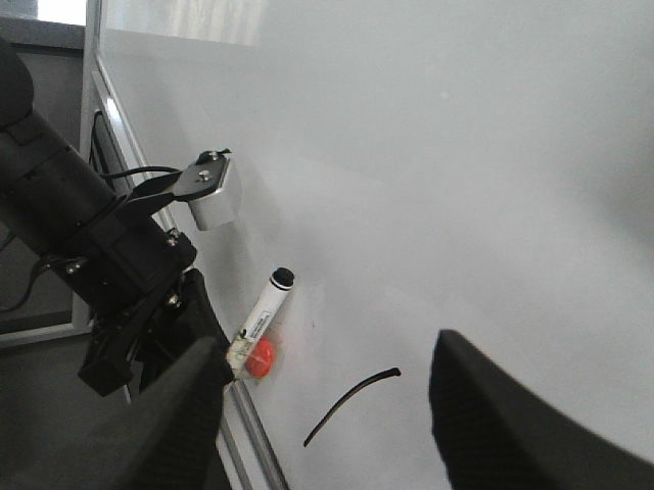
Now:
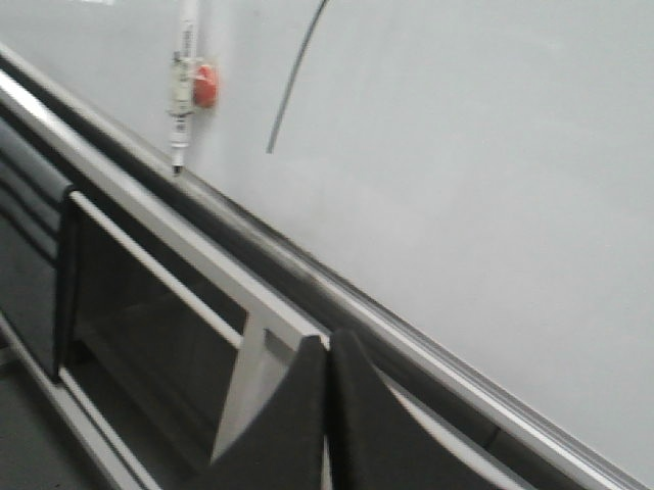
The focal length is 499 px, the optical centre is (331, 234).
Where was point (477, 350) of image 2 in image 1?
out of view
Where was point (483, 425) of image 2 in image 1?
out of view
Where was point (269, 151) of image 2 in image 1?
[305, 445]
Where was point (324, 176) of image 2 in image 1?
out of view
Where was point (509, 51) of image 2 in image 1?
out of view
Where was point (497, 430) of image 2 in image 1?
out of view
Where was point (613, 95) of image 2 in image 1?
out of view
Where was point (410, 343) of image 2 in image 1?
out of view
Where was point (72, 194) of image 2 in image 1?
hidden
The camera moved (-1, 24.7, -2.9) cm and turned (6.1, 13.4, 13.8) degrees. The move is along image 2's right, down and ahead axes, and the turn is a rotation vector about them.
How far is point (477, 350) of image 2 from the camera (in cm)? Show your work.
Same point in image 1: out of view, so can't triangulate
Depth: about 27.5 cm
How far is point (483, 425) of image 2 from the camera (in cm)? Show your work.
Same point in image 1: out of view, so can't triangulate
Depth: about 28.2 cm
